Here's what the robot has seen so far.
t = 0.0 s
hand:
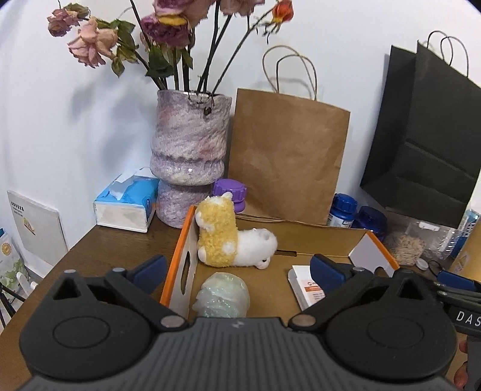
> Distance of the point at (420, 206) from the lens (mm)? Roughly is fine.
319
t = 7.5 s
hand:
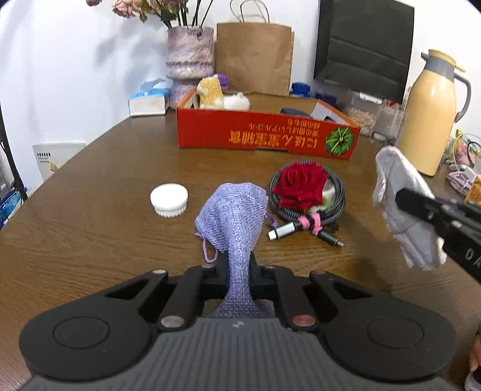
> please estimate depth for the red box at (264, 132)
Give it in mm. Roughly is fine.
353
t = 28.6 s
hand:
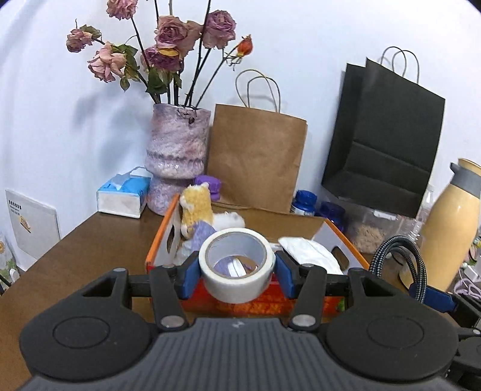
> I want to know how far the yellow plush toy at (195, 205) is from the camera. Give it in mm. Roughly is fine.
380
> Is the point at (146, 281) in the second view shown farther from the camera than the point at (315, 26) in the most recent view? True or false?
false
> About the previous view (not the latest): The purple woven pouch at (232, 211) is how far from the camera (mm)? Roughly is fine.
143
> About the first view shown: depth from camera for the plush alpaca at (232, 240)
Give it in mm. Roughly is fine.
303
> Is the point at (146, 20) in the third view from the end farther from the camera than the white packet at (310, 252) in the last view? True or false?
false
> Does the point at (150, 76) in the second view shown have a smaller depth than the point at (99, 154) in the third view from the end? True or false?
false
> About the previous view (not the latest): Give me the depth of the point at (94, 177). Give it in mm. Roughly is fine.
278
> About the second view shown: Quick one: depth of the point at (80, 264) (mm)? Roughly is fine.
164
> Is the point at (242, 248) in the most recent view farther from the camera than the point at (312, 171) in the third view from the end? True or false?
false
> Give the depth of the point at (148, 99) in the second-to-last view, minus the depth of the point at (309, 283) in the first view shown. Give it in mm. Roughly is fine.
214
